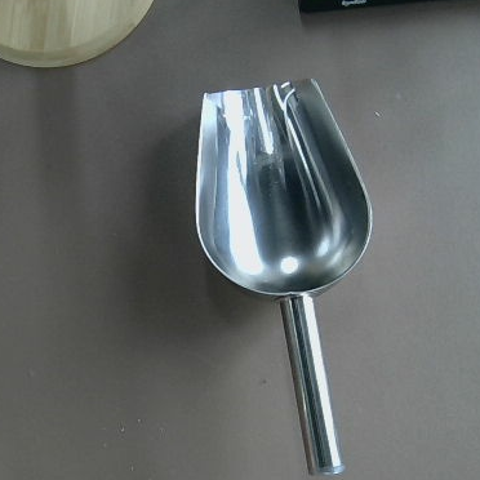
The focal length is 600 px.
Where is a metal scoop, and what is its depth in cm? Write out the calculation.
Location: (287, 189)
Edge pixels: (265, 88), (320, 473)
Size in pixels = sqrt((320 - 265)^2 + (473 - 88)^2) = 389 px
True size: about 23.4 cm
Depth = focal length * true size / size in pixels = 600 * 23.4 / 389 = 36.1 cm
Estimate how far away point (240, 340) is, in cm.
36.8
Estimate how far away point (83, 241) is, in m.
0.38
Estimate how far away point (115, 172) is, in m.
0.38
